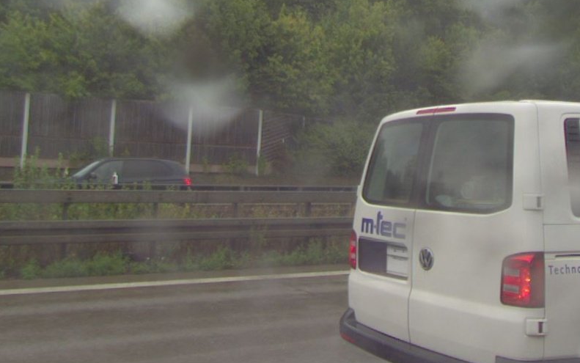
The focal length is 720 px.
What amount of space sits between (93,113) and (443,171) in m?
33.3

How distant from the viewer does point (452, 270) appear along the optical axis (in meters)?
3.52

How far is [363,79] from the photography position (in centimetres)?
4564

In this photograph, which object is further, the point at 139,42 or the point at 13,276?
the point at 139,42

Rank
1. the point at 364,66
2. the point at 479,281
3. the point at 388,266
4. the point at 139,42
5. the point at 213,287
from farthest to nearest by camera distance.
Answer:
1. the point at 364,66
2. the point at 139,42
3. the point at 213,287
4. the point at 479,281
5. the point at 388,266

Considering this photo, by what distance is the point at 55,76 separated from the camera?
113 feet

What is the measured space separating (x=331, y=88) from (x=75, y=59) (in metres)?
16.6

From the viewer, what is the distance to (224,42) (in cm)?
3819

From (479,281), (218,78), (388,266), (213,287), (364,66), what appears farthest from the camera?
(364,66)

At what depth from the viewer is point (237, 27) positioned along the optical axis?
127 ft

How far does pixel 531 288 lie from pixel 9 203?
9.87m

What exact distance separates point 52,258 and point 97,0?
93.7 ft

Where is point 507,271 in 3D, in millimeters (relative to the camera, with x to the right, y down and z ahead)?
(1101, 438, 3620)

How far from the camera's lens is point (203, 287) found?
1103 cm

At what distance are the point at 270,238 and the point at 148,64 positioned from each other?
33892 mm

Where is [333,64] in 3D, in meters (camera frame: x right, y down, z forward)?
(2.73, -7.05, 45.31)

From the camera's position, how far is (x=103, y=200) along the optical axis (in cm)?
1068

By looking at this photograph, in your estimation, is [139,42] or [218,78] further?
[218,78]

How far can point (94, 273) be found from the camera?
10.00 metres

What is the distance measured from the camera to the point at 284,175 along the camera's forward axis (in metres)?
3.90

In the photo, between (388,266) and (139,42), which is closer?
(388,266)

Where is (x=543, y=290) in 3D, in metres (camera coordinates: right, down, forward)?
(1.33, 0.55, 3.75)

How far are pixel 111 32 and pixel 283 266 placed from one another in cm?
3530
